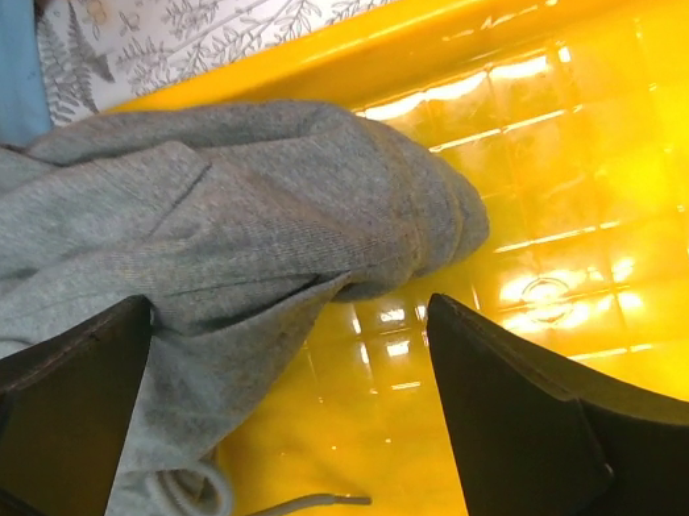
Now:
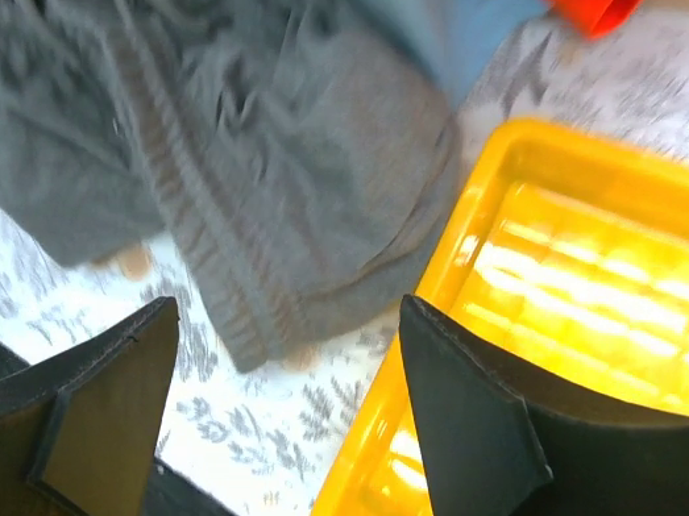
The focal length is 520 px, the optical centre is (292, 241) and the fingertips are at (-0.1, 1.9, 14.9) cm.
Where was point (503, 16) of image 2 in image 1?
[9, 23]
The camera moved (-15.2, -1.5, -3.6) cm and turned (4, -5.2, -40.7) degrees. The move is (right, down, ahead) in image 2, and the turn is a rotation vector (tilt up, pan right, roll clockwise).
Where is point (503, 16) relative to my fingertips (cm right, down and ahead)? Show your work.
Same point in image 1: (9, 23)
Lens distortion: small
Without the rotation = (9, 23) rotated by (-4, 5.2, 40.7) degrees = (254, -39)
Shift in x = 254 - 503 = -249 px
Pixels from centre = 254 - 292 = -38 px
Depth = (focal length * move right - pixels from centre * move ahead) / shift = (520 * (-15.2) - (-38) * (-3.6)) / (-249) = (-7904 - 136.8) / (-249) = -8040.8 / (-249) = 32.3 cm
Right of the camera ≈ 13.3 cm
Down from the camera ≈ -14.2 cm
From the fingertips = (right, down, depth) - fingertips = (13.3, -14.2, 32.3) - (-0.1, 1.9, 14.9) = (13.4, -16.1, 17.4) cm
If I closed now, would that point be between the fingertips? no
